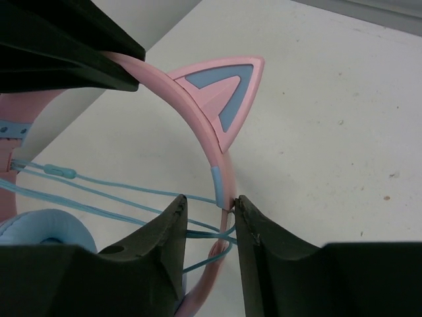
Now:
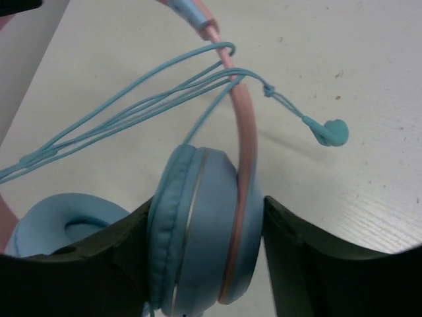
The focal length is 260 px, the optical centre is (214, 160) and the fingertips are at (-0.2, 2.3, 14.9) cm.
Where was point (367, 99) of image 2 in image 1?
[420, 210]
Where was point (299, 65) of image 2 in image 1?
[354, 153]
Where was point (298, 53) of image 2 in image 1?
[356, 140]
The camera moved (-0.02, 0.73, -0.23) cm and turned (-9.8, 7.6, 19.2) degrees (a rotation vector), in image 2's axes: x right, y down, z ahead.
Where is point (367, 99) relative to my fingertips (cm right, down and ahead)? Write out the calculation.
Same point in image 1: (420, 210)
Lens distortion: small
Corrected for the turn = (420, 210) rotated by (9.8, -7.6, -19.2) degrees = (367, 105)
Shift in y = 105 - 99 = 6 px, too small to triangulate
Depth ≈ 27.9 cm
Right of the camera ≈ 16.7 cm
Down from the camera ≈ -6.6 cm
Offset = (right, down, depth) - fingertips = (16.7, -6.6, 27.9) - (-0.2, 2.3, 14.9) = (16.9, -8.9, 13.0) cm
Between the fingers? no
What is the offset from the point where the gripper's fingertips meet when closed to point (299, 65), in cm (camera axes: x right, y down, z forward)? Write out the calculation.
Same point in image 1: (354, 153)
Lens distortion: small
Corrected for the turn = (354, 153) rotated by (9.8, -7.6, -19.2) degrees = (300, 71)
Shift in y = 71 - 65 = 6 px, too small to triangulate
Depth ≈ 31.5 cm
Right of the camera = (x - centre x) × depth / focal length = (299 - 214) × 31.5 / 260 = 10.3 cm
Down from the camera = (y - centre y) × depth / focal length = (65 - 160) × 31.5 / 260 = -11.5 cm
Offset = (right, down, depth) - fingertips = (10.3, -11.5, 31.5) - (-0.2, 2.3, 14.9) = (10.5, -13.8, 16.6) cm
Between the fingers? no
